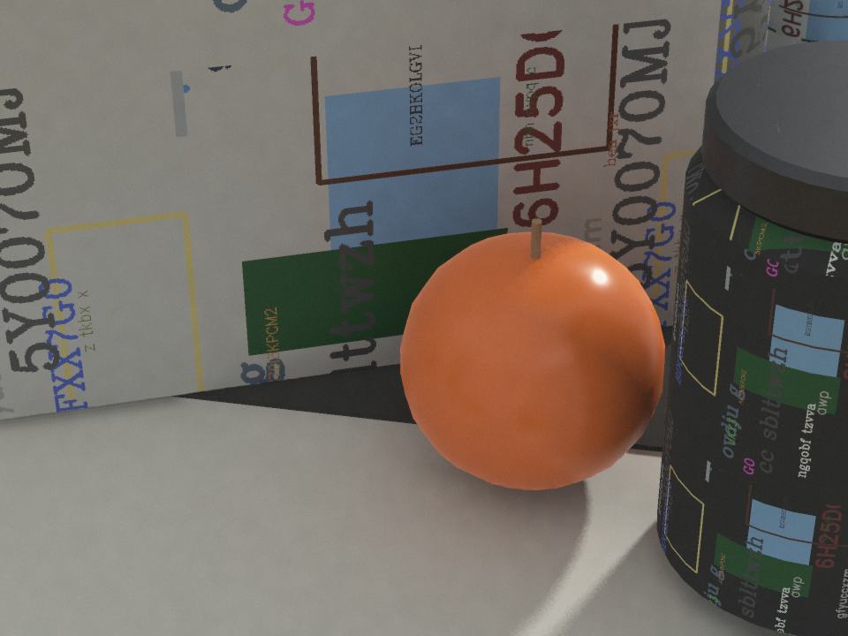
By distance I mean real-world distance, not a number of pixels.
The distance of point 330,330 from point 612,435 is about 10 cm.
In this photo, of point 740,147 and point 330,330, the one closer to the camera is point 740,147.
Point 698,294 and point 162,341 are 17 cm apart.
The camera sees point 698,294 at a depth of 40 cm.
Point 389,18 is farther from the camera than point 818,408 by 8 cm.
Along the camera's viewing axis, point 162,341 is 50 cm out.
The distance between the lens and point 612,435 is 45 cm.
